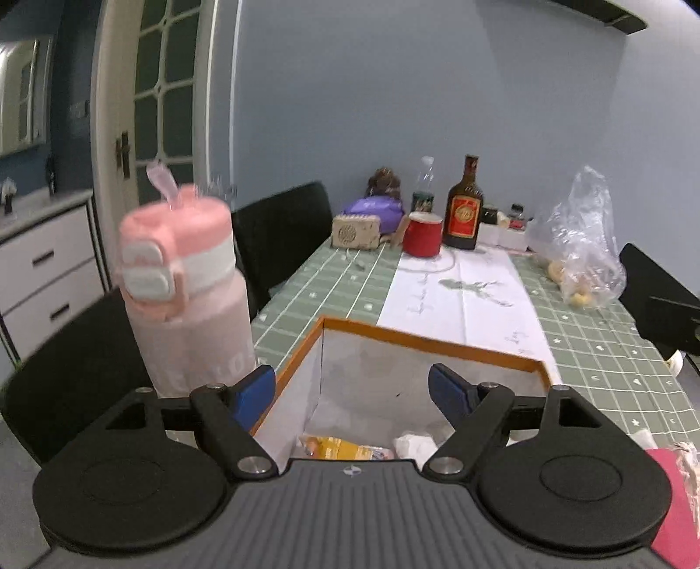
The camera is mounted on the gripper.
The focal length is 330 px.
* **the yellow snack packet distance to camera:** 25 cm
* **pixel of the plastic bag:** (577,244)
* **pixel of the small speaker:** (354,231)
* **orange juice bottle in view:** no
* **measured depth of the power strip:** can't see any power strip
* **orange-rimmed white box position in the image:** (431,344)
